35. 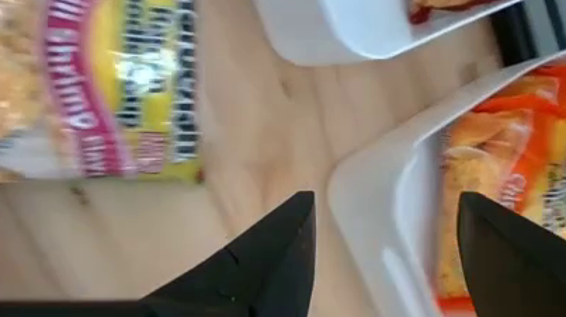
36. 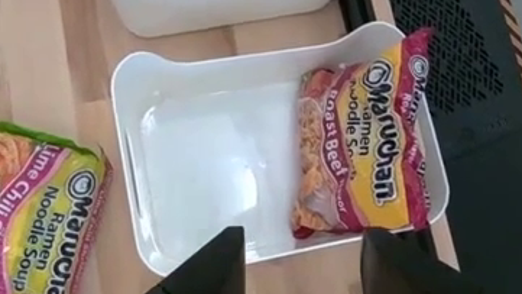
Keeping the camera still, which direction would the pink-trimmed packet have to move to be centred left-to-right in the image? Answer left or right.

left

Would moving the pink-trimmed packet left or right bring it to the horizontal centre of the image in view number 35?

right

